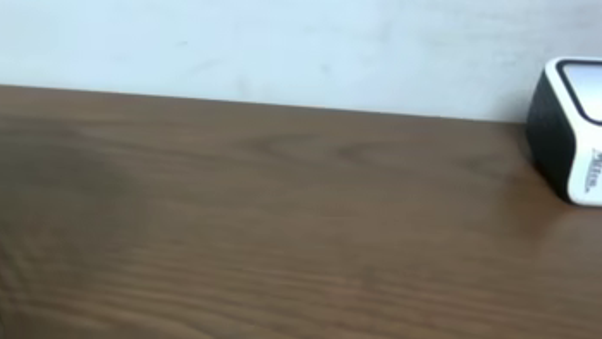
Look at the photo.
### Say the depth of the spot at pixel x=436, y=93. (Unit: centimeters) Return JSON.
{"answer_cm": 60.2}

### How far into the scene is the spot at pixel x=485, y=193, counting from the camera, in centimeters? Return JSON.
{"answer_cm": 49.2}

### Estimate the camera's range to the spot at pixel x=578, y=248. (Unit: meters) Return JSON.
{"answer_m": 0.442}

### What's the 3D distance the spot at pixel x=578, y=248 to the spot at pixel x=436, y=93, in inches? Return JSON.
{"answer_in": 8.7}

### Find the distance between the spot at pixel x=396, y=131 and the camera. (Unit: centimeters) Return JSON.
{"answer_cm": 57.4}

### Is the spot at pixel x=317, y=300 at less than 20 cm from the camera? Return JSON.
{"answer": false}

